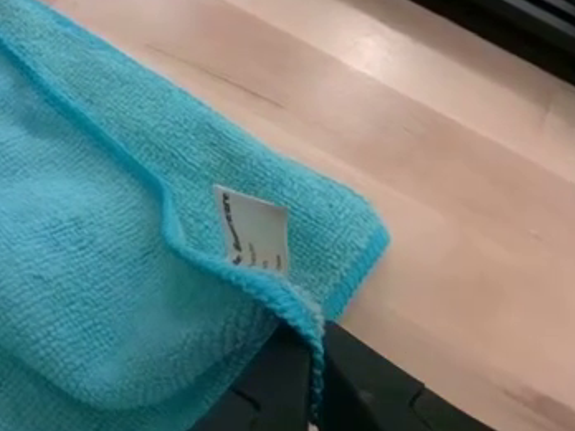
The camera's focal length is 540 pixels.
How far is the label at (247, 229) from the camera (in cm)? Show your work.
True span: about 2.0 cm
Edge pixels: (225, 231), (286, 228)
Apparent span = sqrt((286 - 225)^2 + (231 - 228)^2) = 61 px
Depth = focal length * true span / apparent span = 540 * 2.0 / 61 = 17.7 cm
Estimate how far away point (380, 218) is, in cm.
19.1
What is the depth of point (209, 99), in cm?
19.9
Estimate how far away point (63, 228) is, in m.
0.154
